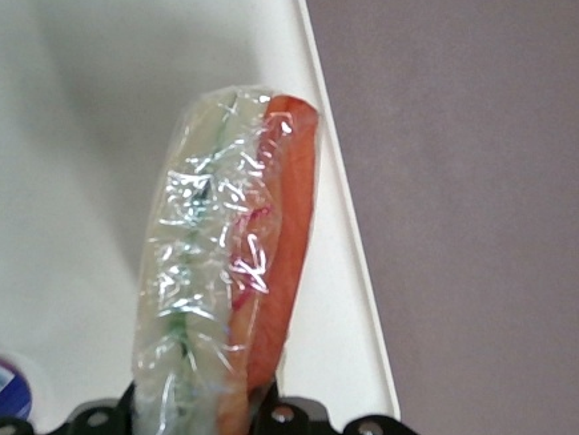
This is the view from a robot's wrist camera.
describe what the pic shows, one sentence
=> A clear-wrapped item with a pale side and an orange-red side sits at black gripper fingers over a white tray-like surface, with part of a blue object at lower left and a plain grey-purple surface on the right.
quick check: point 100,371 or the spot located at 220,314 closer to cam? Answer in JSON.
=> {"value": "spot located at 220,314"}
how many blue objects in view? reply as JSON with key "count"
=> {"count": 1}
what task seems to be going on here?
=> picking up a plastic-wrapped item
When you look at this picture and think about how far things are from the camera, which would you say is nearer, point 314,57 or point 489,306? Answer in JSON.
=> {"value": "point 314,57"}
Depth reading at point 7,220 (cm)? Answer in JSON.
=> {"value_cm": 27.0}
